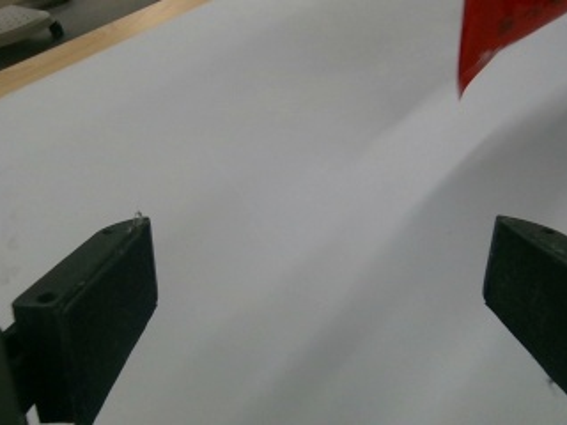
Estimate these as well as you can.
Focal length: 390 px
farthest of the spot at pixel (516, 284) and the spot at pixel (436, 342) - The spot at pixel (436, 342)
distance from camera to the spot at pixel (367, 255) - 20.9 centimeters
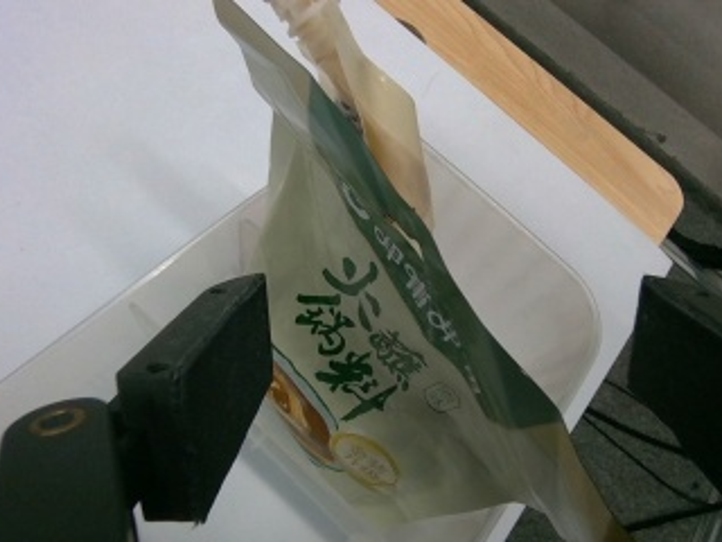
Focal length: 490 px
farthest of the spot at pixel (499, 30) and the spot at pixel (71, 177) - The spot at pixel (499, 30)
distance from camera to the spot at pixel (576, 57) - 131.3 centimeters
